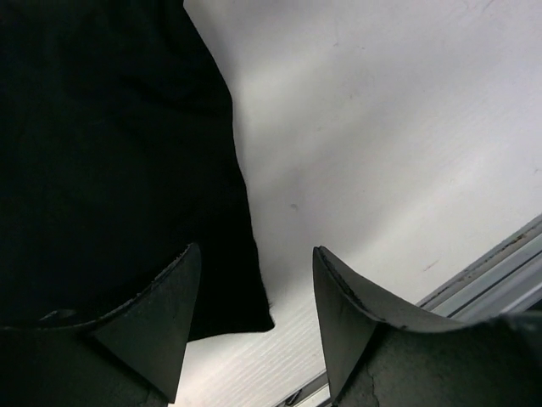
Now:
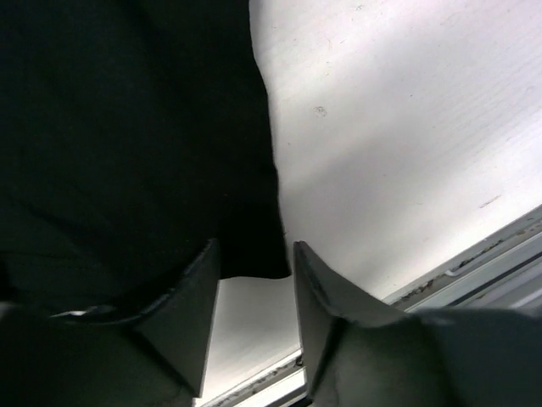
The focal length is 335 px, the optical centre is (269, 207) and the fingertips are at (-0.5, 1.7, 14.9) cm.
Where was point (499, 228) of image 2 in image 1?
[444, 282]
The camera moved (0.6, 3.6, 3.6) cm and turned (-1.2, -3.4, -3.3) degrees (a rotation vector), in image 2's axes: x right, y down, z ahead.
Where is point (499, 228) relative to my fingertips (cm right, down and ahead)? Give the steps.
In image 1: (444, 282)
Lens distortion: small
Without the rotation = (444, 282) rotated by (1.2, 3.4, 3.3) degrees = (465, 288)
Parallax in y = 288 - 228 = 60 px
Pixels from centre = 288 - 207 = 81 px
Depth = (focal length * move down - pixels from centre * move ahead) / parallax = (335 * 3.6 - 81 * 3.6) / 60 = (1206 - 291.6) / 60 = 914.4 / 60 = 15.2 cm
Right of the camera = (x - centre x) * depth / focal length = (499 - 269) * 15.2 / 335 = 10.4 cm
Down from the camera = (y - centre y) * depth / focal length = (228 - 207) * 15.2 / 335 = 1.0 cm
Offset = (right, down, depth) - fingertips = (10.4, 1.0, 15.2) - (-0.5, 1.7, 14.9) = (10.9, -0.7, 0.3) cm
Between the fingers? no
